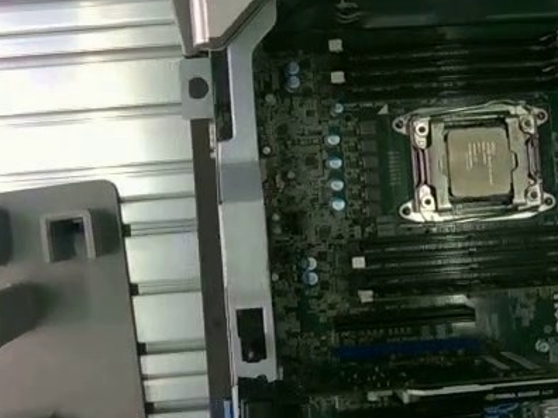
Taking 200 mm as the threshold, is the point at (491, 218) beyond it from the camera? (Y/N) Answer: Y.
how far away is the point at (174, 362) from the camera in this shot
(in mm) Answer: Maybe 368 mm.
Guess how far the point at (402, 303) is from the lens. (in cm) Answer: Maybe 36.4 cm.
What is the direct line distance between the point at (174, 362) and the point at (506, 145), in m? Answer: My estimate is 0.257 m.
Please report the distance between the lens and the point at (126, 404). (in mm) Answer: It's roughly 359 mm from the lens.
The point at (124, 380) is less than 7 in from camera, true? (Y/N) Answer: N.
